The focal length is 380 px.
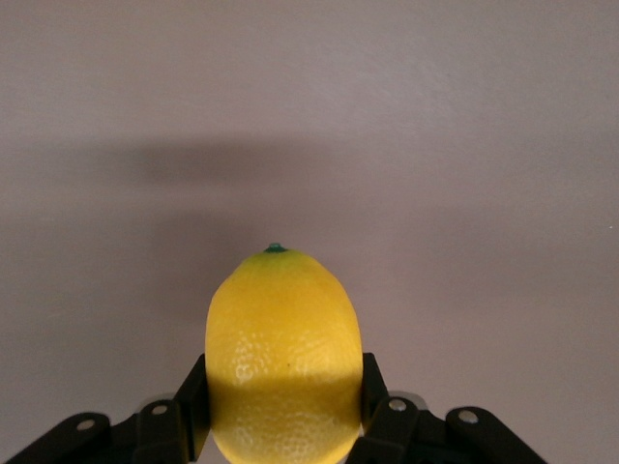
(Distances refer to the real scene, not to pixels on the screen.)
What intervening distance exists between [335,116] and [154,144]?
0.434ft

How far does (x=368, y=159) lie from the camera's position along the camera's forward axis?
0.276 m

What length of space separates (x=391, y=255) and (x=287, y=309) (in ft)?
0.607

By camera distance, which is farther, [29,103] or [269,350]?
[29,103]

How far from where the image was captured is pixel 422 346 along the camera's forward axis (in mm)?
321

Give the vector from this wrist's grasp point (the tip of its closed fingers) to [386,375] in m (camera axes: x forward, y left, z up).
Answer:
(0.166, -0.077, -0.066)

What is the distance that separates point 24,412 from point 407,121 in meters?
0.413

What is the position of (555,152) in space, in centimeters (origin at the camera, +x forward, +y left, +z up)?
(27.7, -18.2, 6.1)

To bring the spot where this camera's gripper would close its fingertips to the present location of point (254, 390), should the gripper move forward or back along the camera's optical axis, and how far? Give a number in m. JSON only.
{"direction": "back", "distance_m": 0.045}

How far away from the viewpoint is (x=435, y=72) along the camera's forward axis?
0.853 feet

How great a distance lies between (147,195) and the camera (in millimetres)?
281

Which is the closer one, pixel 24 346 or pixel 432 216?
pixel 432 216

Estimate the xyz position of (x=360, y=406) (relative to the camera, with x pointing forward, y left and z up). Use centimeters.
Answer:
(13.4, -1.7, -6.2)

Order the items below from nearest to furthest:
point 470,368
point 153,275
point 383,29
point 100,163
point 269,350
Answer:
point 269,350, point 383,29, point 100,163, point 153,275, point 470,368

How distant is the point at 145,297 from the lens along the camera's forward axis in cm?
30.4

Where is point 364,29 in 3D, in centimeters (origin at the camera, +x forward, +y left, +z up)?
(25.1, -3.5, 13.8)

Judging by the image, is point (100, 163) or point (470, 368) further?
point (470, 368)

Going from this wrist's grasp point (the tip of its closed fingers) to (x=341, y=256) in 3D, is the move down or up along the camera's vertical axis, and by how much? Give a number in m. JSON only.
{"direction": "up", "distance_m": 0.041}

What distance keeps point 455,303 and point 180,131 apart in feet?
0.834

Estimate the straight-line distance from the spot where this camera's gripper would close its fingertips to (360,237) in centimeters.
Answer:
14.9

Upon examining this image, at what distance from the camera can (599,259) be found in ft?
0.991

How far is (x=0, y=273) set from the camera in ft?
0.973

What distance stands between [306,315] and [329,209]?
166 millimetres

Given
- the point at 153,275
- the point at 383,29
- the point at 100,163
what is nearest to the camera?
the point at 383,29

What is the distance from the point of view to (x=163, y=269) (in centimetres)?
29.8

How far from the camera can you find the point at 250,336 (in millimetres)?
123

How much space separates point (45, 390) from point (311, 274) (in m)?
0.324
